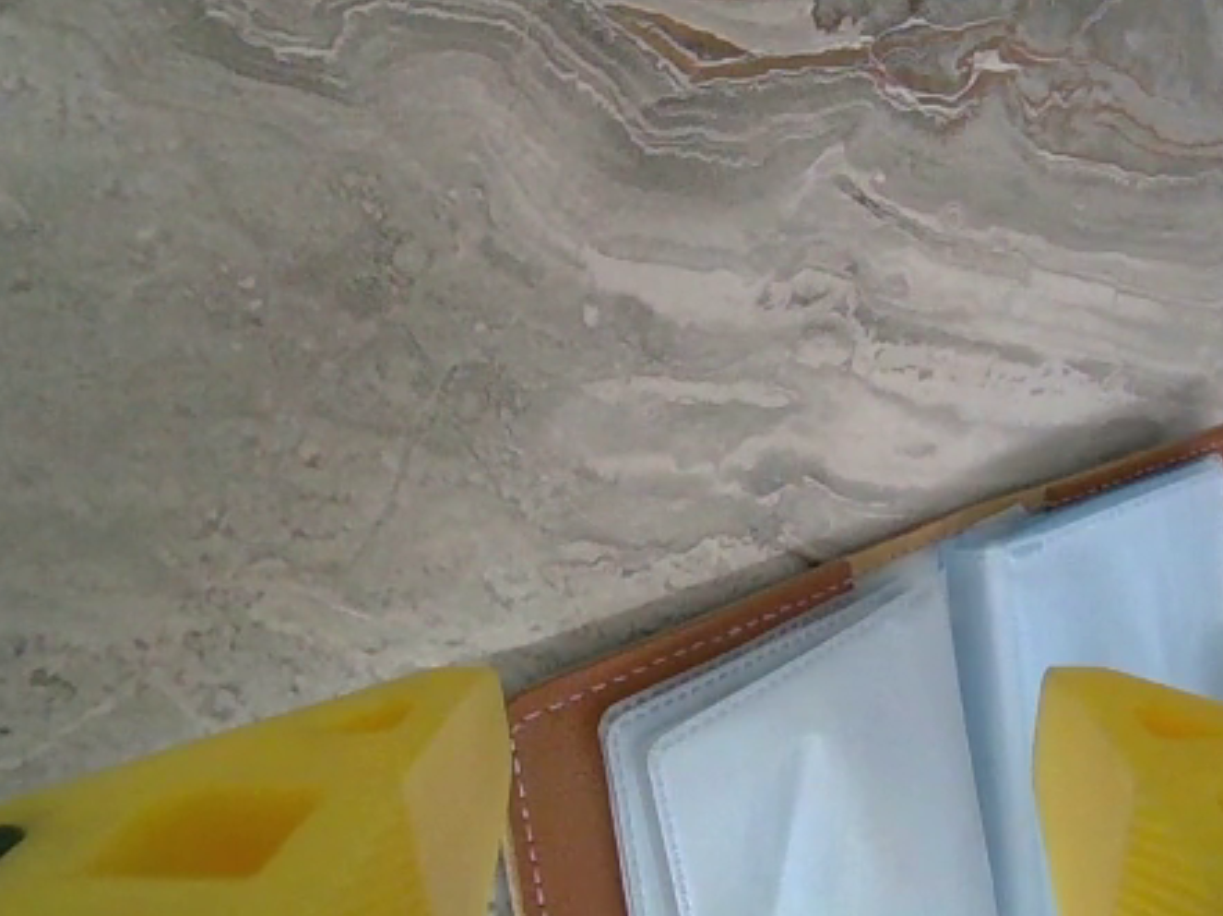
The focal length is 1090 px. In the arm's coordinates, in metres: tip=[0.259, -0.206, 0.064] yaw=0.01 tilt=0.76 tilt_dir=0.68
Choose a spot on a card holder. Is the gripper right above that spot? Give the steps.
Card holder: at (817, 809)
Where the gripper would land: (518, 600)
Offset right in the image: about 0.038 m
Offset up in the image: about -0.031 m
Image right, in the arm's axes = (cos(yaw), sin(yaw)) = (cos(0.01), sin(0.01)) = (1.000, 0.010)
Image up, in the arm's axes = (-sin(yaw), cos(yaw)) = (-0.010, 1.000)
Move = offset right * image right + offset up * image up = 0.038 * (1.000, 0.010) + (-0.031) * (-0.010, 1.000) = (0.038, -0.031) m
Goal = tip + move = (0.259, -0.206) + (0.038, -0.031) = (0.297, -0.237) m
Distance to move = sqrt(0.038^2 + (-0.031)^2) = 0.049 m
Lined up (within 0.02 m)? 0.049 >= 0.02, so no
